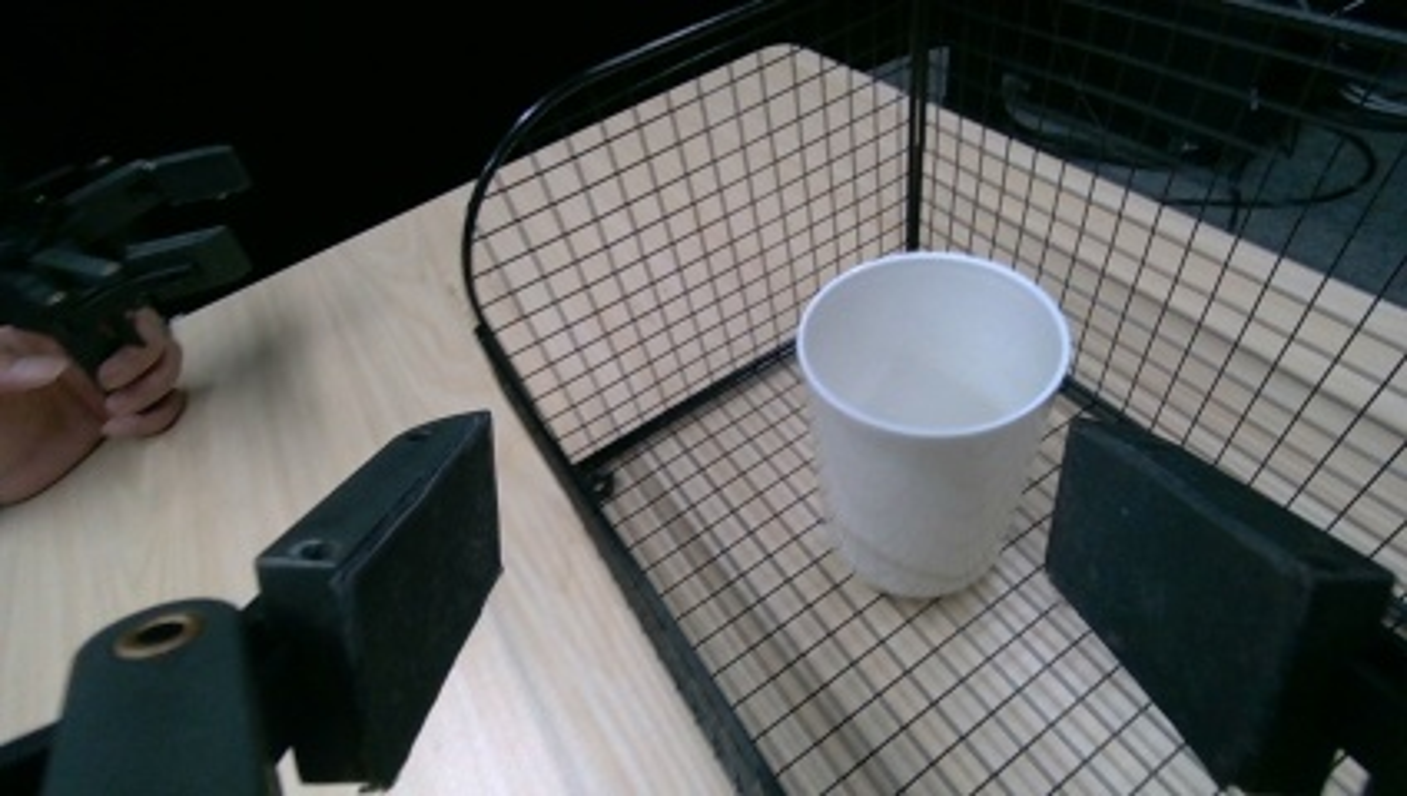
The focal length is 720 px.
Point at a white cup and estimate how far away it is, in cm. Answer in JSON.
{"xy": [934, 333], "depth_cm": 24.4}
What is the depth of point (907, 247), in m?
0.36
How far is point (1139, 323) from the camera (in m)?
0.34
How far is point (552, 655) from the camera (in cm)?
27.8
